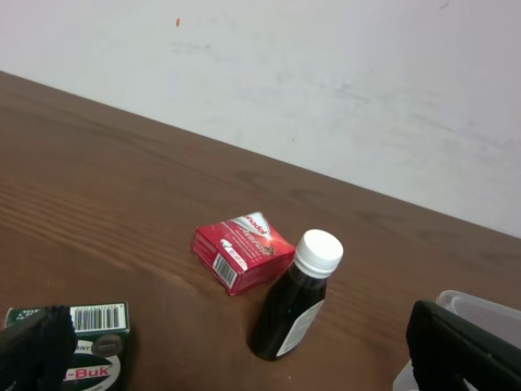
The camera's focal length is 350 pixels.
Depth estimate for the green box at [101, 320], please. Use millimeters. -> Looks like 205mm.
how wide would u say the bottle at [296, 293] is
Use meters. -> Around 0.038m, I'd say.
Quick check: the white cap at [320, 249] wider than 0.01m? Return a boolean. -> true
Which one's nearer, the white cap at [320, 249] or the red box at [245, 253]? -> The white cap, I think.
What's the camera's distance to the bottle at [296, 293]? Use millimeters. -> Approximately 254mm.
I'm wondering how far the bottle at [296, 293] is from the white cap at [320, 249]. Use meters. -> It comes to 0.038m.
